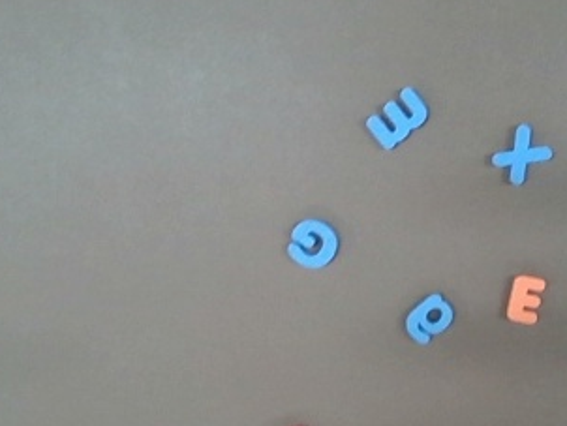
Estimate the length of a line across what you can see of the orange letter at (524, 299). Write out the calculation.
Real span ≈ 3.2 cm
Endpoints: (519, 321), (531, 276)
Span in pixels = √((531 − 519)² + (321 − 276)²) = 47 px
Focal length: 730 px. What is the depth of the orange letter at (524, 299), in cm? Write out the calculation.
Distance = focal length × real span ÷ span in pixels = 730 × 3.2 ÷ 47 = 49.7 cm
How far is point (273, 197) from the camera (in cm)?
49.1
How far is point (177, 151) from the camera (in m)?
0.485
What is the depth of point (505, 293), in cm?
50.3
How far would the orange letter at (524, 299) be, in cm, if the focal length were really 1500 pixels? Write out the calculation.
Distance = focal length × real span ÷ span in pixels = 1500 × 3.2 ÷ 47 = 102.1 cm
